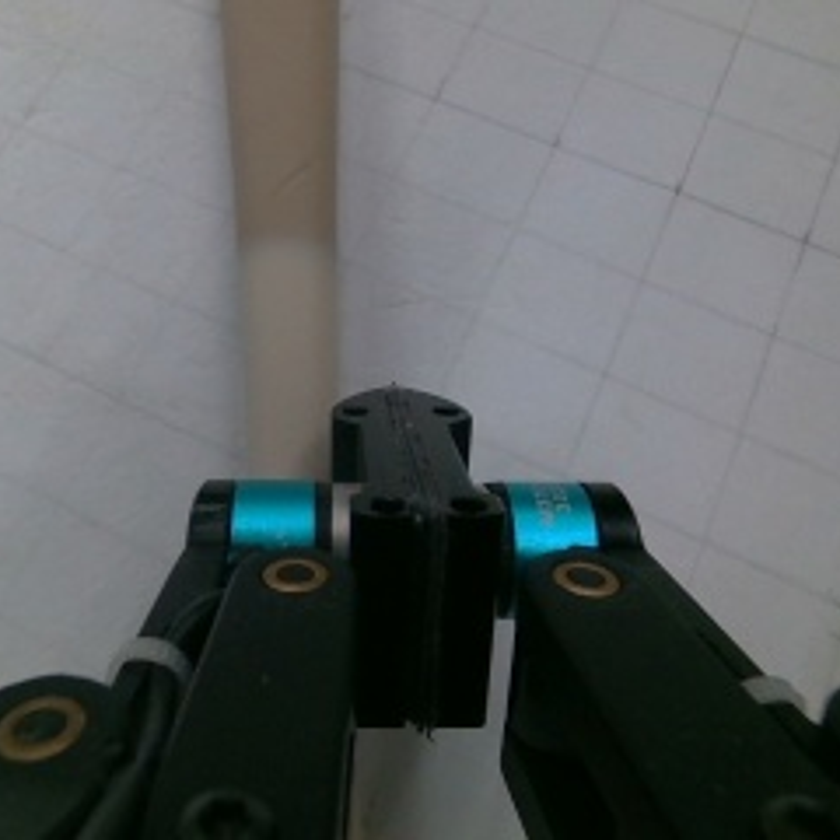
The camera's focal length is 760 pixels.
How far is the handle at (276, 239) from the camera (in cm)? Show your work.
Real size ≈ 1.8 cm
Opposite edges: (236, 239), (334, 239)
Size in pixels = 334 − 236 = 98 px
Depth = focal length × real size ÷ size in pixels = 760 × 1.8 ÷ 98 = 14.0 cm
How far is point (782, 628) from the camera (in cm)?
11.5
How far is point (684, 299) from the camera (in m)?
0.13
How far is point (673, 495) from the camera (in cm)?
12.2
